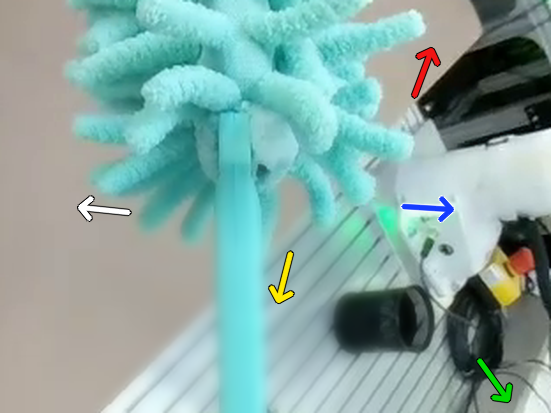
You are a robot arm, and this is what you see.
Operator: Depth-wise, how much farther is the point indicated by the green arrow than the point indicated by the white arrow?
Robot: Measured from the camera, the point indicated by the green arrow sits behind the point indicated by the white arrow by 54.5 cm.
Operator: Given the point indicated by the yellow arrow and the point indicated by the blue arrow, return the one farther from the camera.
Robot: Of the point indicated by the yellow arrow and the point indicated by the blue arrow, the one sitting further away is the point indicated by the blue arrow.
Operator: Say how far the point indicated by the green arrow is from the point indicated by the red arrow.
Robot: Going straight from the point indicated by the green arrow to the point indicated by the red arrow covers 56.3 cm.
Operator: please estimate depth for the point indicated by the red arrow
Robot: The photo places the point indicated by the red arrow at a depth of 81.3 cm.
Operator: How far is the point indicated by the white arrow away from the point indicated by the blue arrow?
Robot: The real-world distance between the point indicated by the white arrow and the point indicated by the blue arrow is approximately 58.3 cm.
